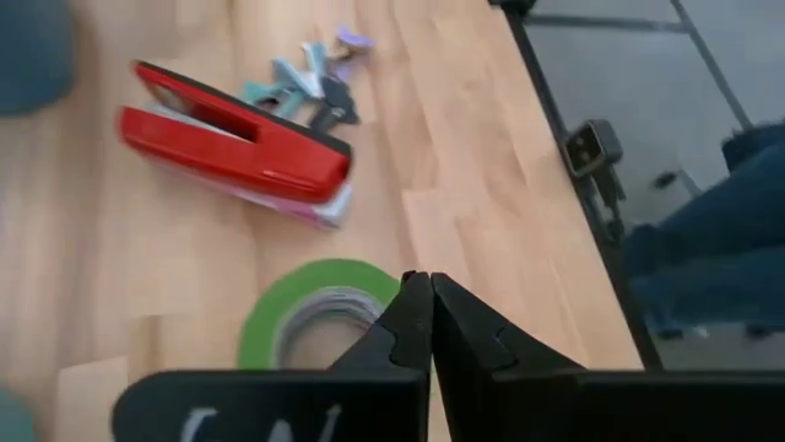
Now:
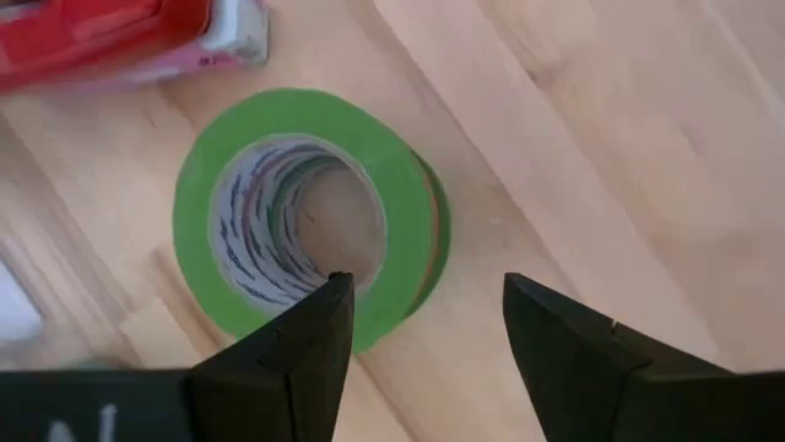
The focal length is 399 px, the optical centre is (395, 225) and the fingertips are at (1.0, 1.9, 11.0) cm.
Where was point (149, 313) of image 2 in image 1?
[102, 368]
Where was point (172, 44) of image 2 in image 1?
[292, 198]
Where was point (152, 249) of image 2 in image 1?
[152, 314]
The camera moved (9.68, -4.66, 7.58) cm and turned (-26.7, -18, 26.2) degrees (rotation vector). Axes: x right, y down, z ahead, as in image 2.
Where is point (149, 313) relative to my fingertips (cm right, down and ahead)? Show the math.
Match in image 1: (102, 368)
Lens distortion: small
Without the rotation = (102, 368) rotated by (26.7, 18, -26.2) degrees = (311, 240)
Shift in x = 311 − 149 = 162 px
Pixels from centre = 311 − 395 = -84 px
Depth = (focal length × move right − pixels from centre × move ahead) ÷ shift = (399 × 9.68 − (-84) × 7.58) ÷ 162 = (3862.32 − (-636.72)) ÷ 162 = 4499.04 ÷ 162 = 27.8 cm
Right of the camera ≈ -17.4 cm
Down from the camera ≈ 6.2 cm
Offset = (right, down, depth) − fingertips = (-17.4, 6.2, 27.8) − (1.0, 1.9, 11.0) = (-18.4, 4.3, 16.8) cm
Would closing now pinch that exact spot? no
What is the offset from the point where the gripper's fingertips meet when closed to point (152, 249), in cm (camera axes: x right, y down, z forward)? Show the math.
Match in image 1: (152, 314)
Lens distortion: small
Without the rotation = (152, 314) rotated by (26.7, 18, -26.2) degrees = (318, 189)
Shift in x = 318 − 152 = 166 px
Pixels from centre = 318 − 395 = -77 px
Depth = (focal length × move right − pixels from centre × move ahead) ÷ shift = (399 × 9.68 − (-77) × 7.58) ÷ 166 = (3862.32 − (-583.66)) ÷ 166 = 4445.98 ÷ 166 = 26.8 cm
Right of the camera ≈ -16.6 cm
Down from the camera ≈ 1.7 cm
Offset = (right, down, depth) − fingertips = (-16.6, 1.7, 26.8) − (1.0, 1.9, 11.0) = (-17.6, -0.2, 15.8) cm
Would closing now pinch that exact spot? no
